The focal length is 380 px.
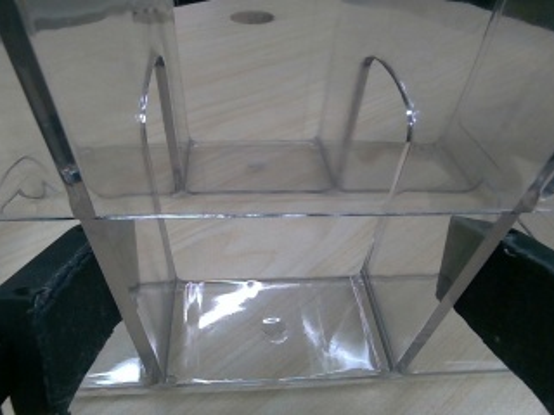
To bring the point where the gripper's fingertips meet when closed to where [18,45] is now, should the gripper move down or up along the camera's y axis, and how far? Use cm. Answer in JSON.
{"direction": "up", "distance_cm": 2.8}

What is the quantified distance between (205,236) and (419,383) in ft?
0.348

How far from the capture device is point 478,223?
0.257ft

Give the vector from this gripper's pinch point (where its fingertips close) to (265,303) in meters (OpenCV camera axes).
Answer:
(-0.007, 0.032, 0.039)

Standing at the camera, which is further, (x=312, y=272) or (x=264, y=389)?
(x=312, y=272)

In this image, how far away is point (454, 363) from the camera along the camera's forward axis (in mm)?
140

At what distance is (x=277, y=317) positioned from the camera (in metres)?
0.149

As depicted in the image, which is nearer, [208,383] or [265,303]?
[208,383]

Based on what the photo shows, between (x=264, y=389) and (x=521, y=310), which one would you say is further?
(x=264, y=389)

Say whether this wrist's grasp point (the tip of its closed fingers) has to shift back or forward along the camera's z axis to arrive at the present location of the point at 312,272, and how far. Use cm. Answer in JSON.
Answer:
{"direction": "forward", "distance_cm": 5.2}

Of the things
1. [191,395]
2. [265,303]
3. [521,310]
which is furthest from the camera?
[265,303]

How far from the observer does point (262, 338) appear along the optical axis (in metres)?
0.142

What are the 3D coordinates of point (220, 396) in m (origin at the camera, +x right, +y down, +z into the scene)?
(-0.019, 0.064, 0.125)

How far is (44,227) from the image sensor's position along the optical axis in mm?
175

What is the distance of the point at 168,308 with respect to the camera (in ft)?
0.440

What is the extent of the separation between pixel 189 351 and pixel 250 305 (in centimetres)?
3.0

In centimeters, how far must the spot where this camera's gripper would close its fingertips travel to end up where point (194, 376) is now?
6.3

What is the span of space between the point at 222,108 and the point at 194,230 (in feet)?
0.396

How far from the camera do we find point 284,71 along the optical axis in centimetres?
31.6

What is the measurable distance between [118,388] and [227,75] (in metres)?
0.256

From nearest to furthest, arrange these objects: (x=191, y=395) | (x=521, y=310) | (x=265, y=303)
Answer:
(x=521, y=310)
(x=191, y=395)
(x=265, y=303)

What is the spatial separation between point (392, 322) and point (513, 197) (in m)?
0.089

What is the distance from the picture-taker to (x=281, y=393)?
12.8cm

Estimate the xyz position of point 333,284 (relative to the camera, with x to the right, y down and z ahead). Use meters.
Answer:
(0.024, 0.033, 0.162)

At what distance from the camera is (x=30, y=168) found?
5.7cm

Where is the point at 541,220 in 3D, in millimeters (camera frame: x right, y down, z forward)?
(135, 7, 200)
